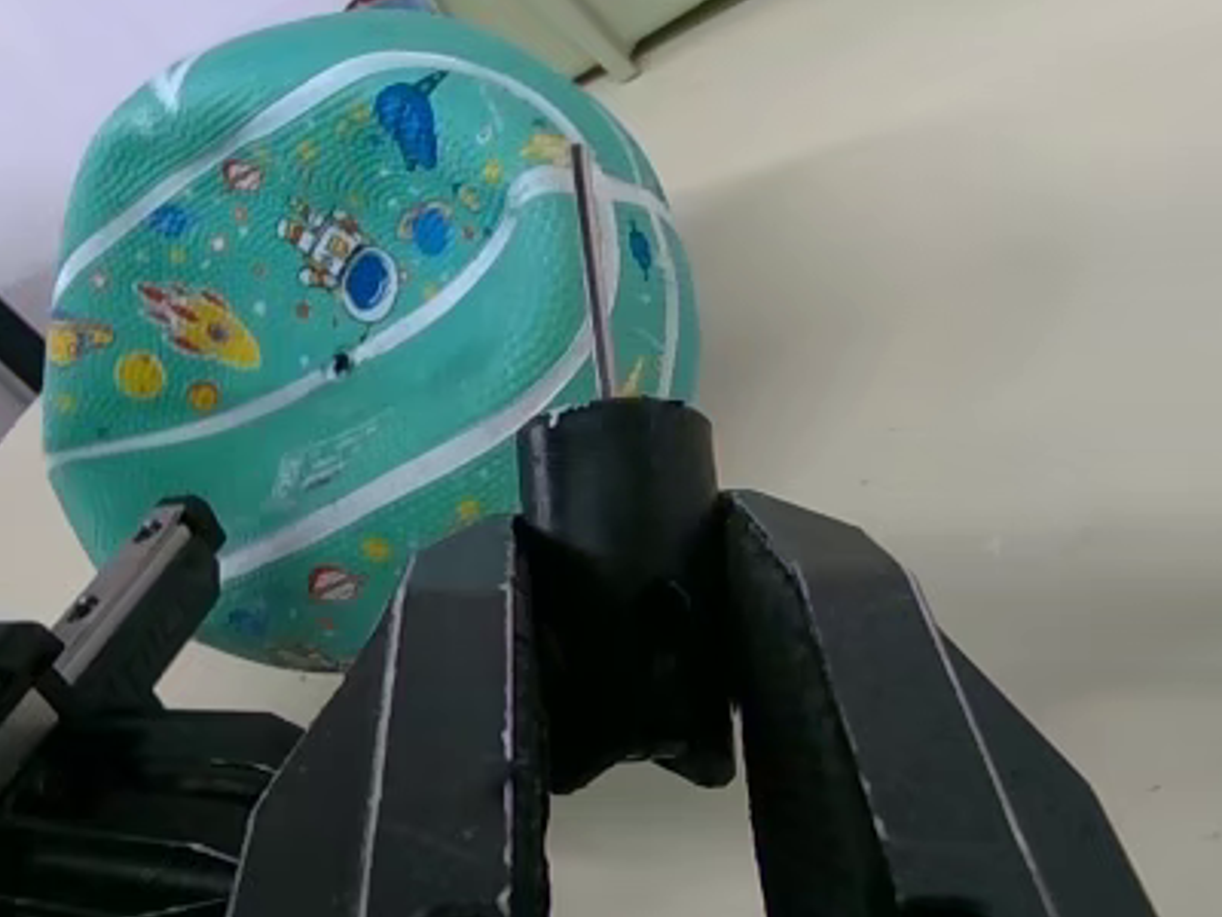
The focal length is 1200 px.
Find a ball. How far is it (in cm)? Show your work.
Pixel: (316, 316)
Endpoints: (68, 512), (593, 102)
Apparent size = √((593 − 68)² + (512 − 102)²) = 666 px
Real size ≈ 16.1 cm
Depth = focal length × real size / apparent size = 1200 × 16.1 / 666 = 29.0 cm
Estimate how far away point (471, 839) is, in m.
0.063
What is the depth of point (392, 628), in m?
0.078
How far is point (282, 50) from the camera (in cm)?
26.5
